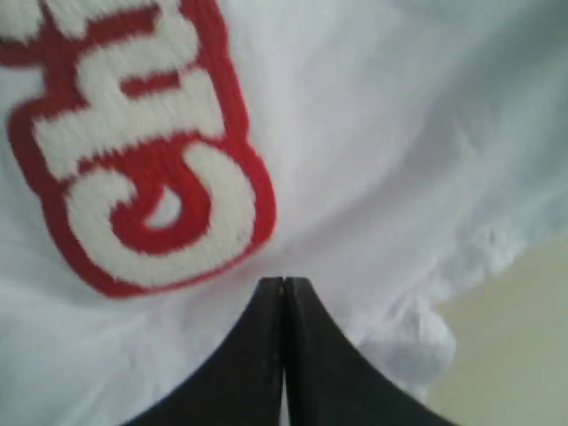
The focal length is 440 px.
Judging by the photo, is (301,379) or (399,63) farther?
(399,63)

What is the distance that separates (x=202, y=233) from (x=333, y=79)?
10.1cm

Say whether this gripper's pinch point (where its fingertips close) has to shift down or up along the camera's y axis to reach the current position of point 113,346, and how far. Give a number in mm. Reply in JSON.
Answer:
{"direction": "down", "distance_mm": 40}

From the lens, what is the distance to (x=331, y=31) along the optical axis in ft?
0.735

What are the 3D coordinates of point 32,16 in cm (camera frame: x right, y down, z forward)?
(-10.4, -7.4, 18.3)

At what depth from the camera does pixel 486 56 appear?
247mm

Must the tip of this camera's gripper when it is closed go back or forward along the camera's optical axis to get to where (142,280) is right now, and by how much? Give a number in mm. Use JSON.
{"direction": "forward", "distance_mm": 82}

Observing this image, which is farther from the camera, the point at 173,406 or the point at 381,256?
the point at 381,256

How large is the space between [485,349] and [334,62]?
0.605 ft

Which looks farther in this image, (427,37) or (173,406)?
(427,37)

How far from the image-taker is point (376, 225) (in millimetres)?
233

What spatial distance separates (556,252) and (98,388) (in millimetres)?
262

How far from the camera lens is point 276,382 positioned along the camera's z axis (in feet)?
0.241

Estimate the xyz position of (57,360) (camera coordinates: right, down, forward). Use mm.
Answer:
(-100, 75, 197)

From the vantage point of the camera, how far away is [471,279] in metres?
0.248

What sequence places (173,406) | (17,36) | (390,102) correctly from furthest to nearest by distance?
1. (390,102)
2. (17,36)
3. (173,406)

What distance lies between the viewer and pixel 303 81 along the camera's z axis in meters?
0.219

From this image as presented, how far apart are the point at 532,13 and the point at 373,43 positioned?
0.337 ft

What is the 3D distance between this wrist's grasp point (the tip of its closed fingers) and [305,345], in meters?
0.038

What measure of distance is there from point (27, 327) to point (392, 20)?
0.752ft

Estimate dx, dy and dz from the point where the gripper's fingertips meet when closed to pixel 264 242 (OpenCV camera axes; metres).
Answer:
(-0.010, -0.007, 0.096)

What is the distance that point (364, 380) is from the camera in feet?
0.232

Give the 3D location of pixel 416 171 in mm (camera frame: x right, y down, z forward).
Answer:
(73, -12, 238)

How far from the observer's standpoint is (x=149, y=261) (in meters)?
0.201

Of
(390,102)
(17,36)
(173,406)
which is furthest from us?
(390,102)

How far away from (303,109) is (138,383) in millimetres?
153

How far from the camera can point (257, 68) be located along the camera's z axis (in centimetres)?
21.0
